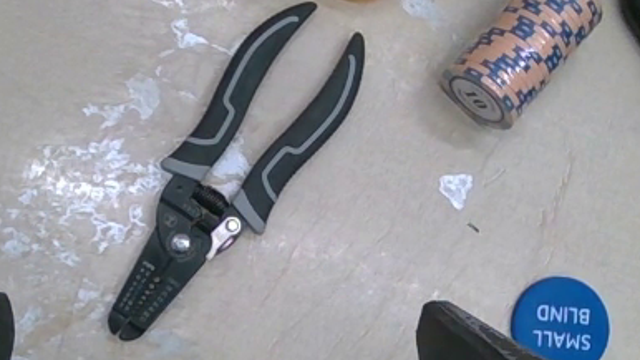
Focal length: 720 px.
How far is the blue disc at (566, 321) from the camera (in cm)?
36.0
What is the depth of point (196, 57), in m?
0.339
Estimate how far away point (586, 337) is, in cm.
34.5
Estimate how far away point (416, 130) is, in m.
0.347
